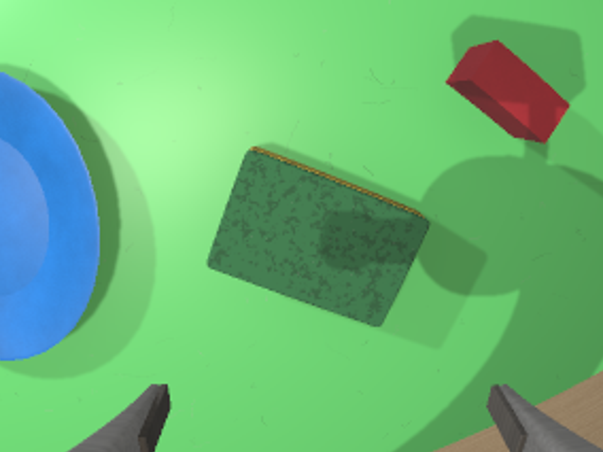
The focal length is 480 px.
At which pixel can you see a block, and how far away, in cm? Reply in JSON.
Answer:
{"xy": [508, 92], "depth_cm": 23.3}

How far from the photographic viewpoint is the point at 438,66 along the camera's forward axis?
272 millimetres

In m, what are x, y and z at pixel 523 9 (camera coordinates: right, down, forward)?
(0.139, -0.140, 0.262)

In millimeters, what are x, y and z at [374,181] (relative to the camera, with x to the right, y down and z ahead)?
(45, -27, 290)

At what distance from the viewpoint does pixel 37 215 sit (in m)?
0.287

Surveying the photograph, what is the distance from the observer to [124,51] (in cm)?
26.7

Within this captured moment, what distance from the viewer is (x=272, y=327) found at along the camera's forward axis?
31.3cm

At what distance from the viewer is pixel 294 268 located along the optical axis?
27.4 cm

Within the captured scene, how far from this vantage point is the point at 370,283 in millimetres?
277

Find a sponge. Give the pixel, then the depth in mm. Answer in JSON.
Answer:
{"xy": [315, 238], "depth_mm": 270}

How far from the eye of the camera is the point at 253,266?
274mm

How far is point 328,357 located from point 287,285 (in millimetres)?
75

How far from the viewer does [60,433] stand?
1.106ft

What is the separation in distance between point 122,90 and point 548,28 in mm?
272
